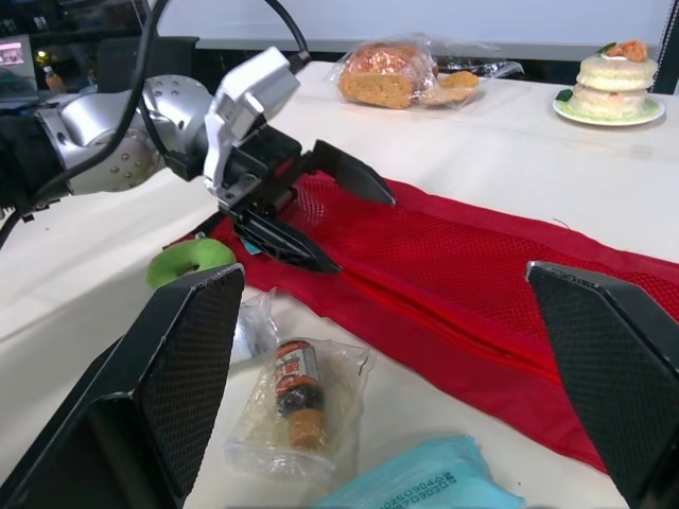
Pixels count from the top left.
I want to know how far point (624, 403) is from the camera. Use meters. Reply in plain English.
From the viewpoint of this photo, point (624, 403) is 0.068 m away.
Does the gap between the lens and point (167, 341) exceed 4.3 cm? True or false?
true
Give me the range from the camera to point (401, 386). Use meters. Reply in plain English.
The camera sees point (401, 386) at a depth of 0.255 m.
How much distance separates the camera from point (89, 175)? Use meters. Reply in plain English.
The depth of point (89, 175) is 0.280 m.
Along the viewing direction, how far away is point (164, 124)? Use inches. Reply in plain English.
The distance between the lens and point (164, 124) is 11.3 in.
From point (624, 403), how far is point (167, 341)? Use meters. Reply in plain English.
In the real scene, point (624, 403) and point (167, 341) are separated by 0.076 m, point to point.
